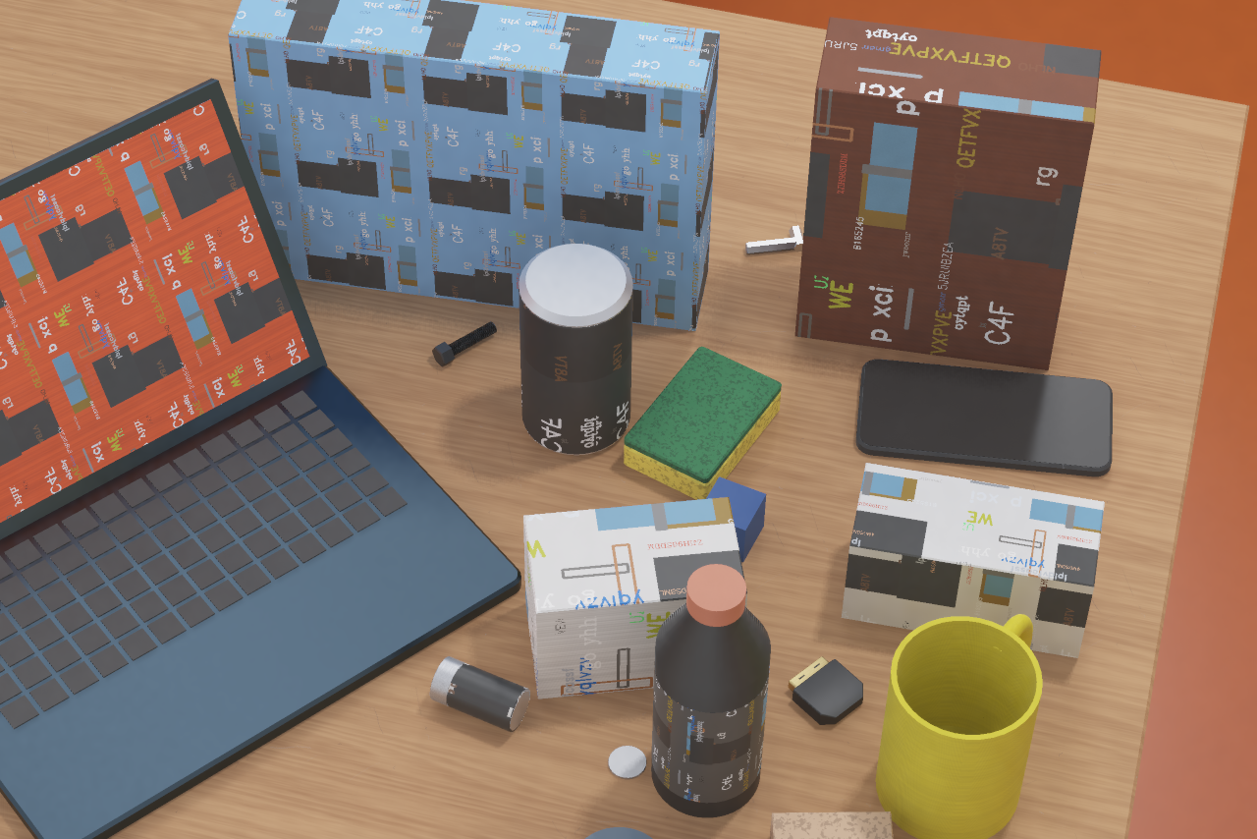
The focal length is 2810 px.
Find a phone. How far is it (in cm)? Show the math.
Position in the image: (985, 418)
Edge pixels: (858, 405), (1111, 429)
Span in pixels = sqrt((1111 - 858)^2 + (429 - 405)^2) = 254 px
Real span: about 15.4 cm
Depth = focal length * real span / span in pixels = 2810 * 15.4 / 254 = 170.4 cm
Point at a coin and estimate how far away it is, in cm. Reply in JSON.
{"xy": [627, 762], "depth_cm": 154.5}
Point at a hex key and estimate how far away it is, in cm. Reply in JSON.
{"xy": [778, 244], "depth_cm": 180.0}
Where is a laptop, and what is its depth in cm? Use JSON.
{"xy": [188, 484], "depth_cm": 165.8}
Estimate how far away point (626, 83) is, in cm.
161.1
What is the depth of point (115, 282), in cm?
163.4
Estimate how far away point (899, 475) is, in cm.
159.6
